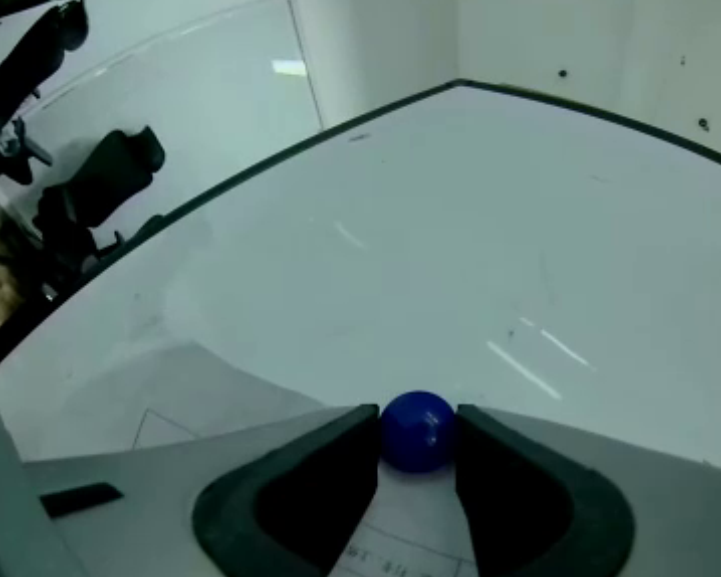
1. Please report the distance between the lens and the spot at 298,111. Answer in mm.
About 2307 mm.
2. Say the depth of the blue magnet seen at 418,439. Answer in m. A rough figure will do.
About 0.10 m.
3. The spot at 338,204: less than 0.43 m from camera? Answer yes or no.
Yes.
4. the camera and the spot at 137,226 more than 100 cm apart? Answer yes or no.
Yes.
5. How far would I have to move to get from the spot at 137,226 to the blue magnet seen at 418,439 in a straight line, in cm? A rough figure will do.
About 276 cm.
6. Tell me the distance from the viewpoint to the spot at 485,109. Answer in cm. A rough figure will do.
About 29 cm.
